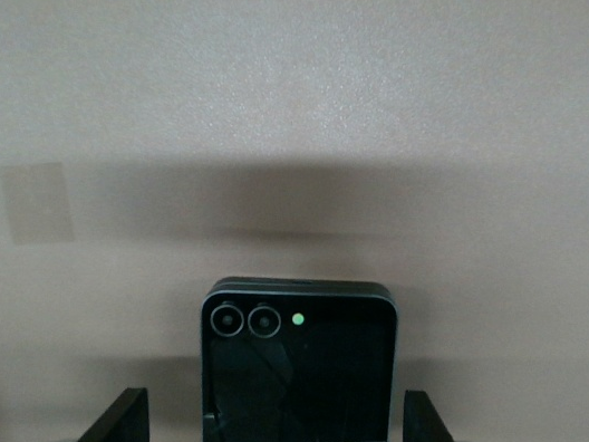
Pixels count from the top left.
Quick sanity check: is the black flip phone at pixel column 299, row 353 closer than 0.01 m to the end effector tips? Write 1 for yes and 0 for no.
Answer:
0
